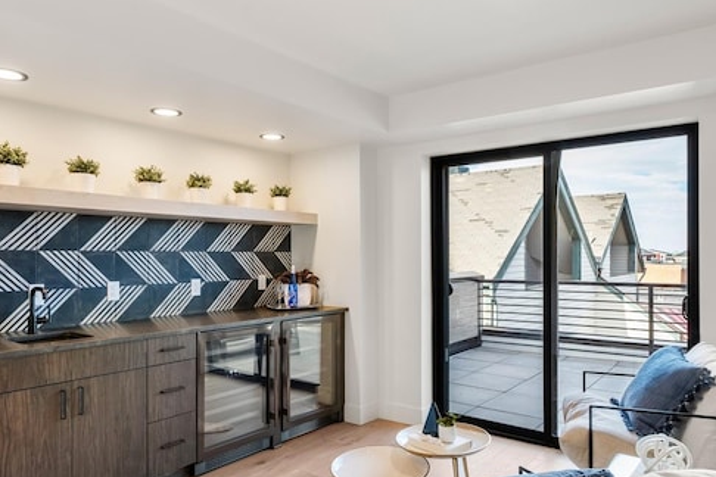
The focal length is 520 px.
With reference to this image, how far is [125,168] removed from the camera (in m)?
3.45

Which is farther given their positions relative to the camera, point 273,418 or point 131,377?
point 273,418

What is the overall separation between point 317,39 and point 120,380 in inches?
82.2

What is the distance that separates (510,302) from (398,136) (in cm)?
148

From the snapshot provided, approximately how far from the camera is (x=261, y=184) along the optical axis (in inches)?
170

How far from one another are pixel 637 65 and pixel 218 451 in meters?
3.29

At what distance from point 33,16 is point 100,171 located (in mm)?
1426

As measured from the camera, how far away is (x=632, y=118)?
3123 mm

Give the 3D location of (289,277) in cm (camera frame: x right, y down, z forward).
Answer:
(-54, 31, 414)

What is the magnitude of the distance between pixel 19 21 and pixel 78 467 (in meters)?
2.02

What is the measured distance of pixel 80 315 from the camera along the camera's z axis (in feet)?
10.4

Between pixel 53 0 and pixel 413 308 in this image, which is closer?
pixel 53 0

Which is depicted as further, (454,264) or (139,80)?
(454,264)

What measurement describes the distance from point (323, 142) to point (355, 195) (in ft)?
1.58

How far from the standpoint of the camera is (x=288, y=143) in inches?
162

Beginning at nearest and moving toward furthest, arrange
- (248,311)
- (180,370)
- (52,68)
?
(52,68), (180,370), (248,311)

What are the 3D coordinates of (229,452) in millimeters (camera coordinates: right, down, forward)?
(-817, 1362, 3265)

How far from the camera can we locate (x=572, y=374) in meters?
3.59

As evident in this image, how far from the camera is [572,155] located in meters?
3.53

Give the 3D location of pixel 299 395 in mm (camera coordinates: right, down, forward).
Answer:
(-425, 1150, 3770)

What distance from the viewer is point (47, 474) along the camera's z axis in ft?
7.99

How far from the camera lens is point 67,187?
10.3ft

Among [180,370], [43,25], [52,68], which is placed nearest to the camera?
[43,25]
